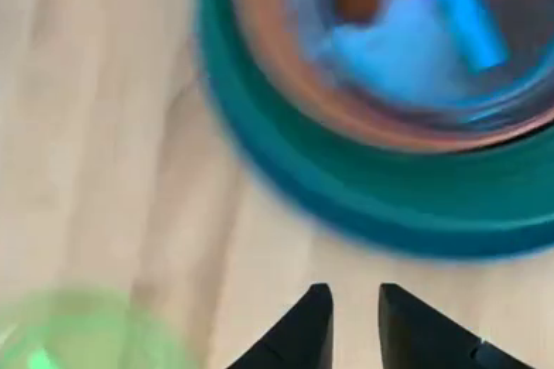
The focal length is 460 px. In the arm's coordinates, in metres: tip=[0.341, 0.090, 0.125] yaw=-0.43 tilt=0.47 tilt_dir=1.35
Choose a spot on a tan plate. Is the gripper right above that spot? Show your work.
Tan plate: at (366, 122)
Where the gripper would land: (365, 282)
Gap right in the picture ~ 0.001 m
Gap up in the picture ~ 0.071 m
Picture right, in the arm's axes = (cos(yaw), sin(yaw)) = (cos(-0.43), sin(-0.43)) = (0.909, -0.417)
Picture up, in the arm's axes = (-sin(yaw), cos(yaw)) = (0.417, 0.909)
Move = gap right * picture right + gap up * picture up = 0.001 * (0.909, -0.417) + 0.071 * (0.417, 0.909) = (0.031, 0.064) m
Target = tip + move = (0.341, 0.090) + (0.031, 0.064) = (0.372, 0.154) m
Distance to move = sqrt(0.031**2 + 0.064**2) = 0.071 m
Lined up (within 0.02 m)? 0.071 >= 0.02, so no
